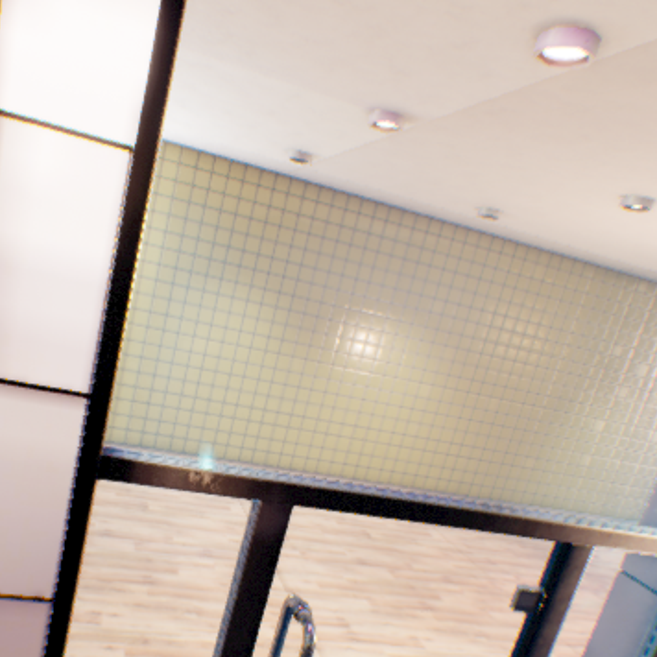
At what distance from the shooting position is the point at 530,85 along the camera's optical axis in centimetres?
413

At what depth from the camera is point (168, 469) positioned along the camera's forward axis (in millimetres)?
1711

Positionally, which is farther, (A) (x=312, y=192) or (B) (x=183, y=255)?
(A) (x=312, y=192)

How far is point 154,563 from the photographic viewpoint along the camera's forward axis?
212 inches

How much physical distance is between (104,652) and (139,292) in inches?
217

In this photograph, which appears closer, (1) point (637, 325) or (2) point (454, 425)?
(2) point (454, 425)

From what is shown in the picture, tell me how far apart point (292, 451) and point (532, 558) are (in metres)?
3.87

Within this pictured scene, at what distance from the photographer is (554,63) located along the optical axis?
11.9 feet

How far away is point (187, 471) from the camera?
1733mm

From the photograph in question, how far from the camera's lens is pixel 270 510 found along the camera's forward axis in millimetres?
1852

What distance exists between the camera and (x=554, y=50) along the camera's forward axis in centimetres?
341

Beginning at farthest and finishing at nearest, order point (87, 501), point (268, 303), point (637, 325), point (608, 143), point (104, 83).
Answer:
point (637, 325)
point (268, 303)
point (608, 143)
point (87, 501)
point (104, 83)

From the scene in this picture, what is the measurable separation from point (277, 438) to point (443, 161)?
16.5 feet

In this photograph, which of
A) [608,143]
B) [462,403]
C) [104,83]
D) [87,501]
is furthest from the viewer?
[462,403]

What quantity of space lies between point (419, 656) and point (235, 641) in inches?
158

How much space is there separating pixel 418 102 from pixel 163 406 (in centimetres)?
580

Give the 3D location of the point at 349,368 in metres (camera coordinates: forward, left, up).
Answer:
(9.82, -0.29, -0.70)

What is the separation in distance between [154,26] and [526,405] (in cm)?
1077

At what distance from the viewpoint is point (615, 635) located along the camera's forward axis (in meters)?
2.84

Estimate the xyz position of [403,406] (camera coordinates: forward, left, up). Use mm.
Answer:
(10283, -1203, -1388)

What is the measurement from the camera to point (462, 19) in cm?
345

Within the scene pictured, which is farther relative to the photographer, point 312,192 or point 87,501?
point 312,192

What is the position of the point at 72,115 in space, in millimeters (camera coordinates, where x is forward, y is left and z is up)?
(1267, 550, 448)
